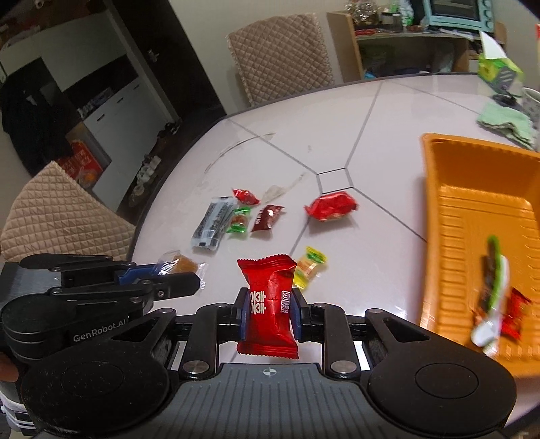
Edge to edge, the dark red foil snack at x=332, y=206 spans 3.1 centimetres.
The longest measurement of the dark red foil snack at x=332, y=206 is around 5.2 centimetres.
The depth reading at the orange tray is 24.8 centimetres.
